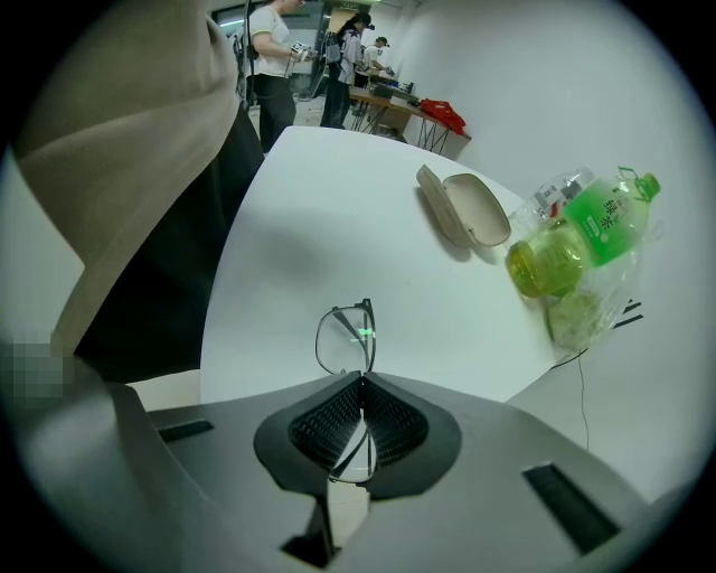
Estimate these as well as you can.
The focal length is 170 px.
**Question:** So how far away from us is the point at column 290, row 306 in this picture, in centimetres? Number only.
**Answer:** 15.3

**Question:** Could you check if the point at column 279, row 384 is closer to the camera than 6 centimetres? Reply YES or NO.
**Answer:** NO.

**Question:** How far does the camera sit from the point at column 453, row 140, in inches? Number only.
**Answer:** 46.8

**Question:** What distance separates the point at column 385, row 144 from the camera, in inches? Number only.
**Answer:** 13.5

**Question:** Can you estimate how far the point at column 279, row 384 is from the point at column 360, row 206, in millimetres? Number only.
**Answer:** 233

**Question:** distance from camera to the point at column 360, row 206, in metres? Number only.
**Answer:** 0.226

